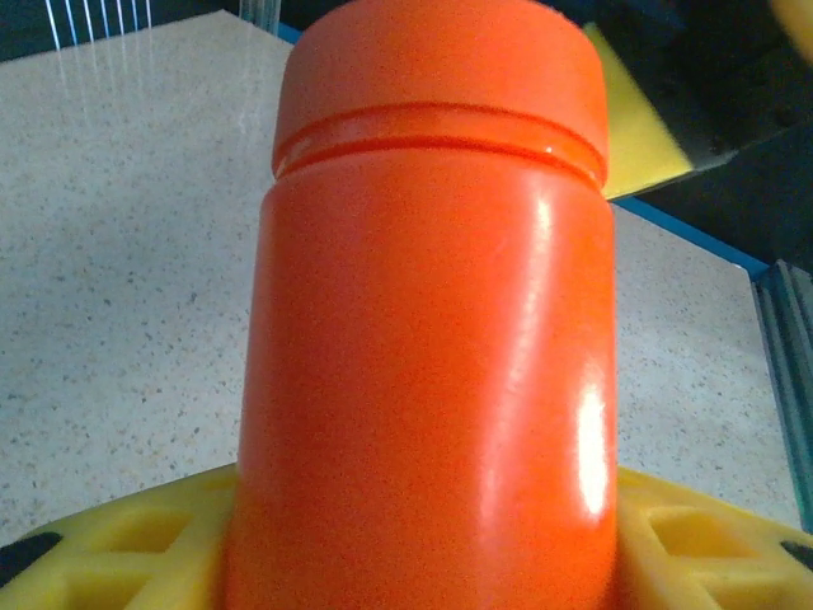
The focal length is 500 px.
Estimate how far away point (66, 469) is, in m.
0.224
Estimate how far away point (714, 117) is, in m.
0.161
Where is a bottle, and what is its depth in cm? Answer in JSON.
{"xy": [432, 331], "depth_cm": 5.5}
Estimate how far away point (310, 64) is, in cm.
6.8
